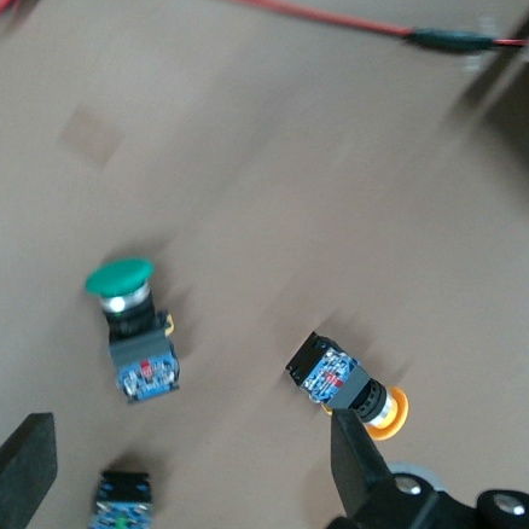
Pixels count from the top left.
Q1. I'd like the distance from the camera to the green button at pixel (118, 278). Roughly is fine.
A1. Roughly 26 centimeters.

Q2. Estimate the physical length of the green button at pixel (118, 278) from the picture. Roughly is fine.
A2. Roughly 4 centimeters.

